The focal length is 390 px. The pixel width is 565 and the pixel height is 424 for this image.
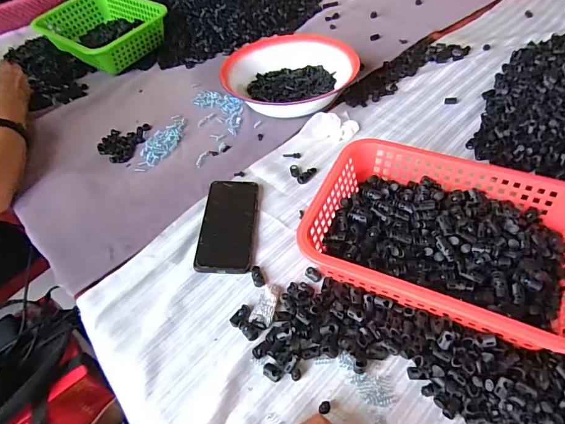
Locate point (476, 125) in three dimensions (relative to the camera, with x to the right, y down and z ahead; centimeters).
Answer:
(31.7, -14.1, 63.9)

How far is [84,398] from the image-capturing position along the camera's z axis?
2.201ft

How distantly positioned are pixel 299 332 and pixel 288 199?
0.21 meters

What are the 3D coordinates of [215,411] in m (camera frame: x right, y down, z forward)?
(-0.067, 0.200, 0.389)

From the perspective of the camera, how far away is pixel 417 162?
51.6 centimetres

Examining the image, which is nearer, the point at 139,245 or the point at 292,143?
the point at 139,245

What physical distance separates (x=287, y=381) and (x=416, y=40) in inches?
29.71

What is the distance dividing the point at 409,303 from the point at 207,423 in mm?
245

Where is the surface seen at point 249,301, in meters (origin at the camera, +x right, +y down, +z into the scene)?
(-0.040, 0.109, 0.470)

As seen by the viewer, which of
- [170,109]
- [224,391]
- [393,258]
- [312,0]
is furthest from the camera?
[312,0]

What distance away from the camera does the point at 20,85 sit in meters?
0.73

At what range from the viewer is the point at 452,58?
0.78m

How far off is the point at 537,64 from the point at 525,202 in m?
0.35

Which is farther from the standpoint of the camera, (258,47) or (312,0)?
(312,0)

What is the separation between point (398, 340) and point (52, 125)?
70.6cm

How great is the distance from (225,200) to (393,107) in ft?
1.17

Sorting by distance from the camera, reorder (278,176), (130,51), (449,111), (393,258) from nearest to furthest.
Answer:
(393,258)
(278,176)
(449,111)
(130,51)

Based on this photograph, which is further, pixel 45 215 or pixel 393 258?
pixel 45 215

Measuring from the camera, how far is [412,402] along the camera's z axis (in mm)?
392

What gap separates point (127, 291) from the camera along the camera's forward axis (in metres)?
0.49

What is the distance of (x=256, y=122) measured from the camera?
700 millimetres

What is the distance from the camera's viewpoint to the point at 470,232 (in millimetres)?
451

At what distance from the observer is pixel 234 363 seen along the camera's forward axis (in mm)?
423
